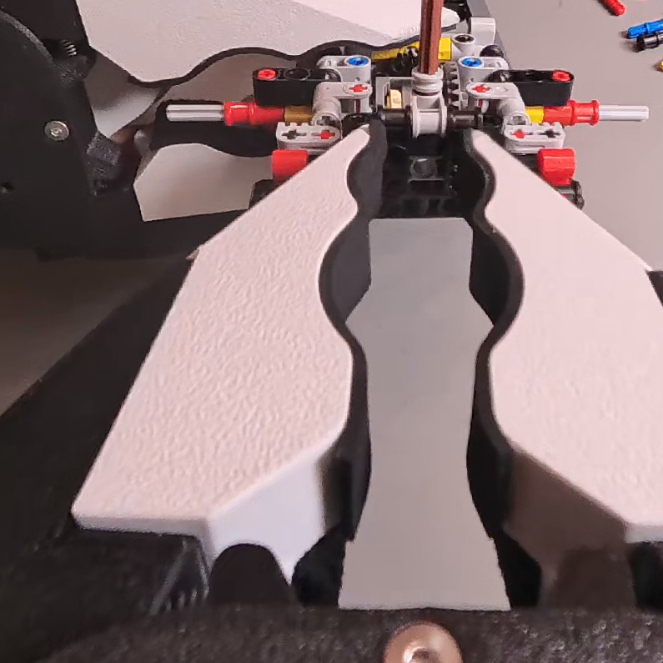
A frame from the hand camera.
Tell me which of the spot at pixel 662,489 and the spot at pixel 195,285 is more distant from the lens.
Farther: the spot at pixel 195,285
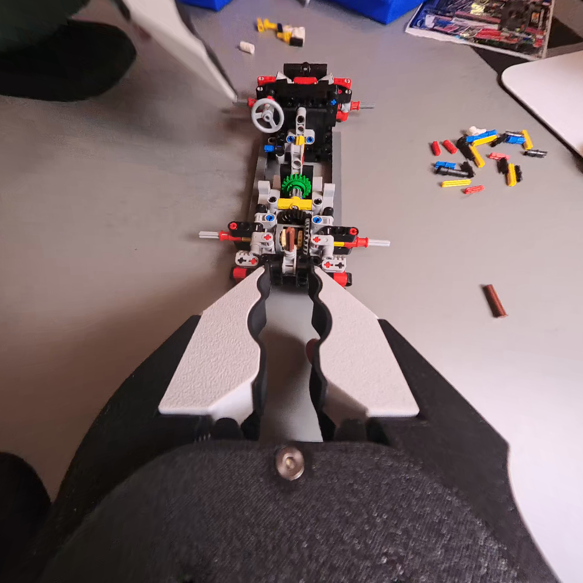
Tell me which of the spot at pixel 177,65 and the spot at pixel 141,334 is more distant from the lens.
Farther: the spot at pixel 177,65
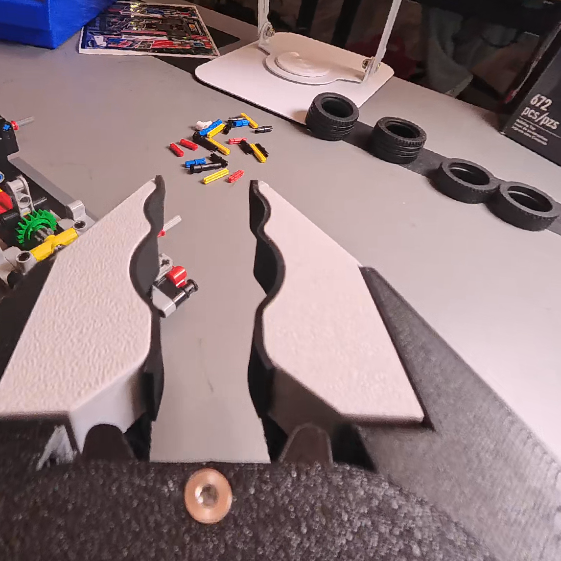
Tell me which of the spot at pixel 539,100 and the spot at pixel 148,388 is more distant from the lens.
Farther: the spot at pixel 539,100
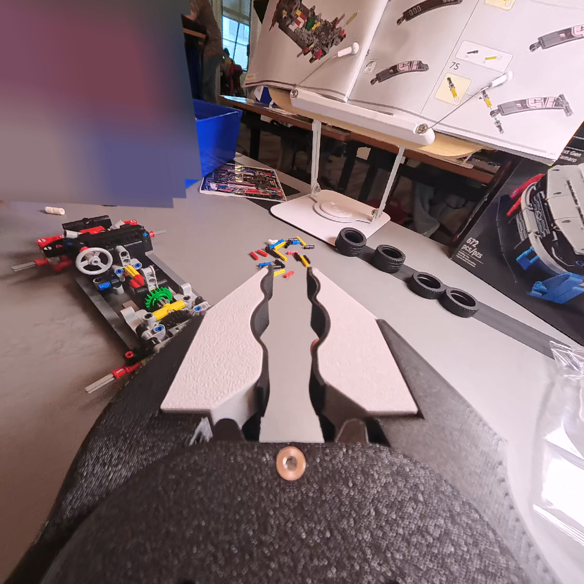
Tell me which of the spot at pixel 1,253 and the spot at pixel 362,339 is more distant from the lens.
Farther: the spot at pixel 1,253
